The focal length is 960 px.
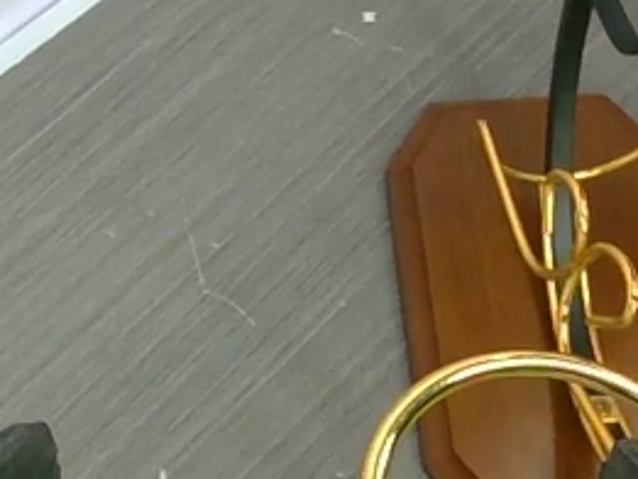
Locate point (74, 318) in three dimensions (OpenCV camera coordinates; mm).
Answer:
(-111, 37, 436)

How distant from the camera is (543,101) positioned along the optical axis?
48.6cm

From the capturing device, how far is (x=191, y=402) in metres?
0.419

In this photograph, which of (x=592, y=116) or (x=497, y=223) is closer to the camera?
(x=497, y=223)

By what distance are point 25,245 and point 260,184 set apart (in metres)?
0.114

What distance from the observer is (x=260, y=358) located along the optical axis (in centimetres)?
42.9

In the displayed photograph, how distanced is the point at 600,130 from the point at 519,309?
10.7cm

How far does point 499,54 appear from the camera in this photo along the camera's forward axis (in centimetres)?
50.7

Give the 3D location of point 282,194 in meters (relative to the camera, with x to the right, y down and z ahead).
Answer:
(-0.017, -0.021, 0.467)

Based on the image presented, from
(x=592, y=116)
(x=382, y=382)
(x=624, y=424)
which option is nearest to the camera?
(x=624, y=424)

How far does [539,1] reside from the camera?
0.523 metres

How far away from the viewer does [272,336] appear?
1.424 ft

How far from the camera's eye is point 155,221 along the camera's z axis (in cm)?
45.9

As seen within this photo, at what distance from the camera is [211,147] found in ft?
1.569

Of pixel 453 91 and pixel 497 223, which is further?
pixel 453 91

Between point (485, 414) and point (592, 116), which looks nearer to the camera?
point (485, 414)

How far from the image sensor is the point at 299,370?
1.400 feet

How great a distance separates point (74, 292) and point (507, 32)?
10.19 inches

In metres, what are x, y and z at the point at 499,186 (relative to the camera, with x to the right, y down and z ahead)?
(0.086, -0.024, 0.456)

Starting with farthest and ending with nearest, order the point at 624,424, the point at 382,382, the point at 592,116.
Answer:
the point at 592,116 > the point at 382,382 > the point at 624,424

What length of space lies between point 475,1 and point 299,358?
0.222m

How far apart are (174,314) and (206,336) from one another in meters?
0.018

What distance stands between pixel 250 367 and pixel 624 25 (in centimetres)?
20.9
